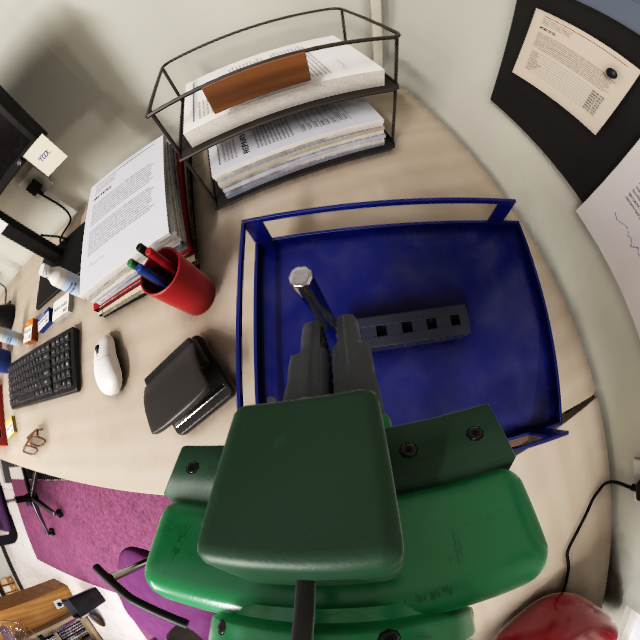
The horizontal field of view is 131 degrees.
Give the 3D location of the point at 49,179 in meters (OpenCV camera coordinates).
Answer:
(-0.702, -0.365, 0.413)

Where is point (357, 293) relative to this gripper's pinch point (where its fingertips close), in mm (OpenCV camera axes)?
(33, -39, 146)

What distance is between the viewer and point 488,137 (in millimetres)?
351

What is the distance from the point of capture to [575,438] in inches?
10.45

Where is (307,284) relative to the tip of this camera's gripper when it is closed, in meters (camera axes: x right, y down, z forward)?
(-0.012, -0.022, -0.070)

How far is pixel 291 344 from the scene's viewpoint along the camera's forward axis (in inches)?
11.79

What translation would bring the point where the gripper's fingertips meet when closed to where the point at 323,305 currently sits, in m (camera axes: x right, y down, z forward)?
(-0.006, -0.016, -0.046)

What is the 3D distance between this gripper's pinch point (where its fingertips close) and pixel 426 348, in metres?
0.160

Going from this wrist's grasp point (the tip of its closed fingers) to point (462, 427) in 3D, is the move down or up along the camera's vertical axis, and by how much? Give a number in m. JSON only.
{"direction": "down", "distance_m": 0.017}

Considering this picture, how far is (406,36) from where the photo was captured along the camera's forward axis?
35.7 centimetres

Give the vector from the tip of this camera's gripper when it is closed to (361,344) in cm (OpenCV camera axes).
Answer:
(1.0, 0.0, -3.7)

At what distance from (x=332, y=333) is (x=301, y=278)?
0.232ft

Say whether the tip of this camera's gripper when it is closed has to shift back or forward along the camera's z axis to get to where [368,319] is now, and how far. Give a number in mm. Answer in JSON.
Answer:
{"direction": "forward", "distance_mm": 106}

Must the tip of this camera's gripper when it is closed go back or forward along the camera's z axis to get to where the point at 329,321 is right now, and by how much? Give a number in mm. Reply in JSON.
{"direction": "back", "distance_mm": 25}

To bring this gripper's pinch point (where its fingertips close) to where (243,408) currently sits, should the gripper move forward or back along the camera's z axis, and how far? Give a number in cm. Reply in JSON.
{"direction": "back", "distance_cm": 10.1}

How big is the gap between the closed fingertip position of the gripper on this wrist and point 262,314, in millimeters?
172

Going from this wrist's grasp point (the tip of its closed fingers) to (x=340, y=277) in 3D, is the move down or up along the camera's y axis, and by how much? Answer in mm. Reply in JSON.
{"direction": "up", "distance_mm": 58}

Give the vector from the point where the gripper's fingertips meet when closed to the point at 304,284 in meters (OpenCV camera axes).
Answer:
(-0.013, -0.022, -0.070)
